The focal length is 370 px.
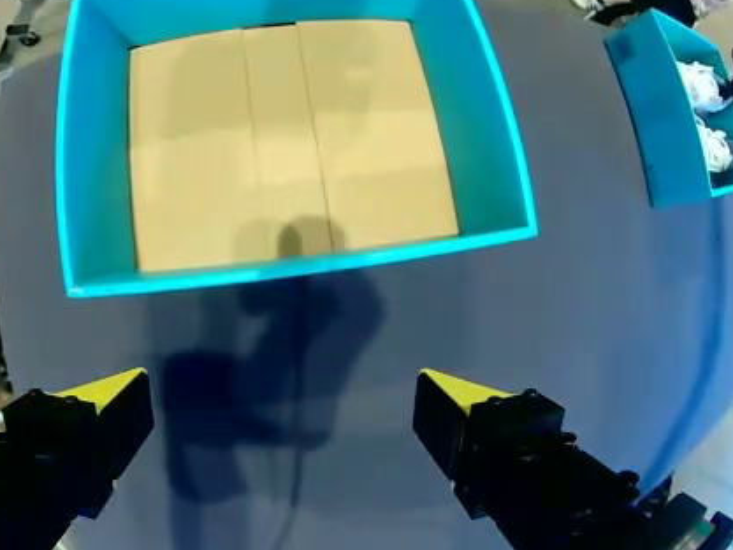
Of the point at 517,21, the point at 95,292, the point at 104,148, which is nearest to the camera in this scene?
the point at 95,292

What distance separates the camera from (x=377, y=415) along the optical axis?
41.0 centimetres

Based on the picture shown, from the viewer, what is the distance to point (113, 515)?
0.349 metres

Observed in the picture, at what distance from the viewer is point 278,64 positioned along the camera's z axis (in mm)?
362

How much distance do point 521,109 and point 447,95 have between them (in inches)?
5.70

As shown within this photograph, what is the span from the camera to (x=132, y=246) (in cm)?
33.8

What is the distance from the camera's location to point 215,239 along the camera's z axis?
36.0 cm

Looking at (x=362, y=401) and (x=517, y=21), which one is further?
(x=517, y=21)

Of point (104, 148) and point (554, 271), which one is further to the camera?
point (554, 271)

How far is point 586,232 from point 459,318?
0.774ft

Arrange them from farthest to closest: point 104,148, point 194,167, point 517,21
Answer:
point 517,21, point 194,167, point 104,148

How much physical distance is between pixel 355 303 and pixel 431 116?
0.752 feet

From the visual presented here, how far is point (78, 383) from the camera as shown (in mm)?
336

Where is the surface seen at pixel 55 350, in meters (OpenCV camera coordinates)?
(-0.365, 0.106, 0.327)

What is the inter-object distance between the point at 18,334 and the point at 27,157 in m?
0.236

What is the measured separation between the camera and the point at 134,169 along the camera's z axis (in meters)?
0.335

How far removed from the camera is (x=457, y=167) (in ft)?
1.268

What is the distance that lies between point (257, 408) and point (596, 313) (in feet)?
1.569

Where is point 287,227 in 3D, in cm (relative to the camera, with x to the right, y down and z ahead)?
(-8.1, -4.9, 37.5)

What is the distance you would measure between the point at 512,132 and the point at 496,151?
29 millimetres

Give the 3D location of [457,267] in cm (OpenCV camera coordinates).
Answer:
(10.6, -0.6, 42.1)

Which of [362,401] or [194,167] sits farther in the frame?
[362,401]

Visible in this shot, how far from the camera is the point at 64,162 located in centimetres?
20.5
